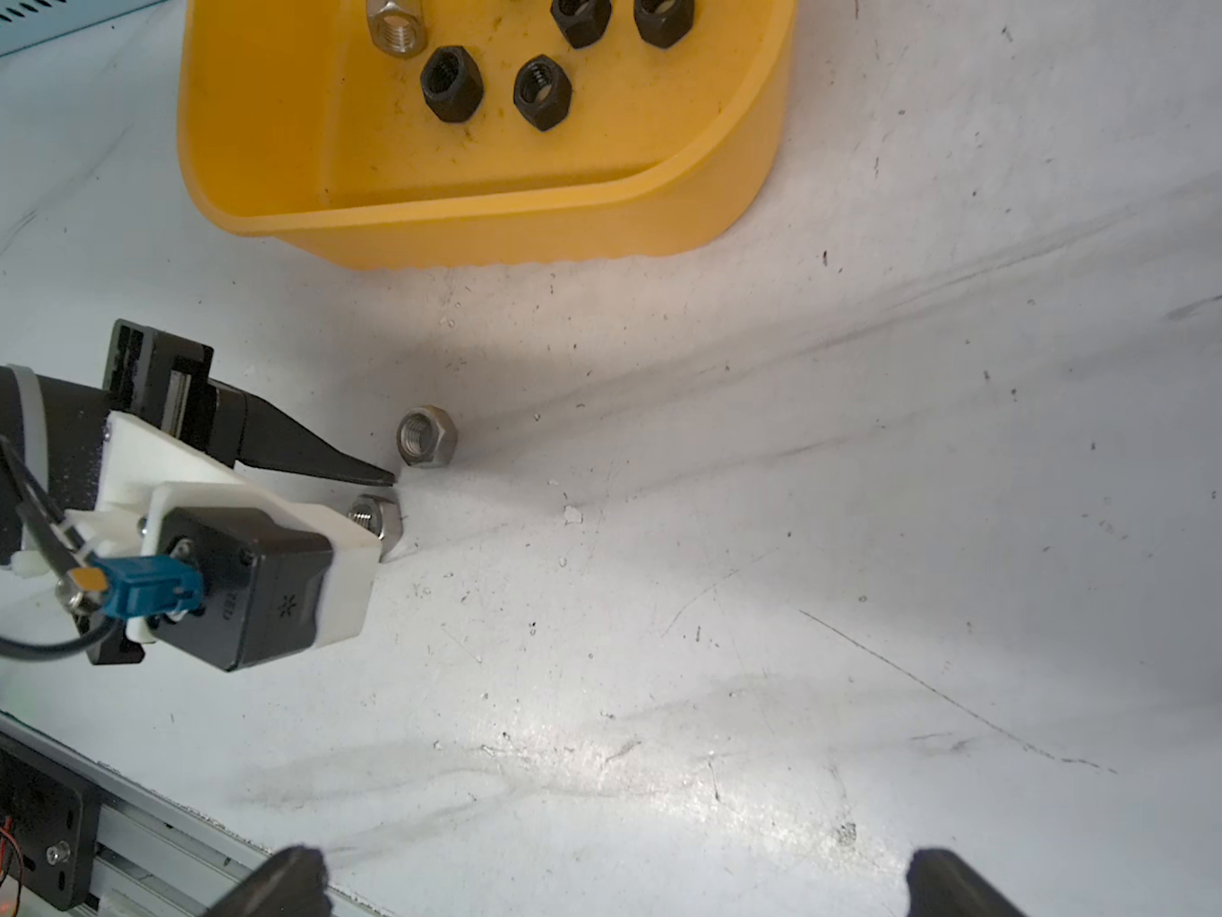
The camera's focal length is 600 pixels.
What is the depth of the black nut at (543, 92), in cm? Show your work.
Real span ≈ 2.6 cm
Endpoints: (519, 69), (566, 115)
Span in pixels = √((566 - 519)² + (115 - 69)²) = 66 px
Distance = focal length · real span / span in pixels = 600 · 2.6 / 66 = 23.6 cm
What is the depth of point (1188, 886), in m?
0.171
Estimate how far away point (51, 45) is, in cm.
40.6
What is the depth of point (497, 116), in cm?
26.4
